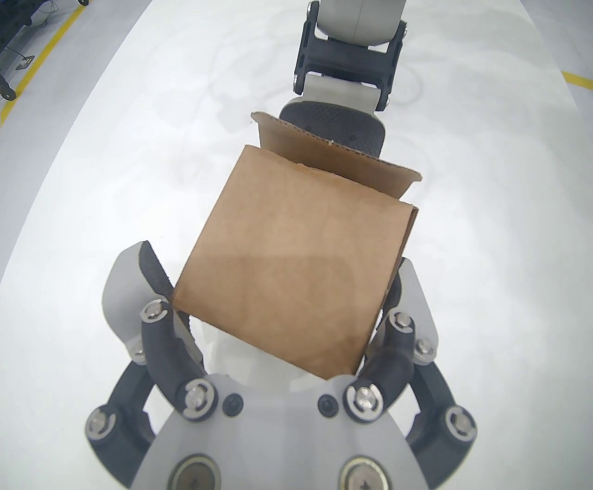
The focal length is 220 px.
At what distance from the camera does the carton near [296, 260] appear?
about 0.094 m
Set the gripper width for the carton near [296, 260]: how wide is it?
about 0.083 m
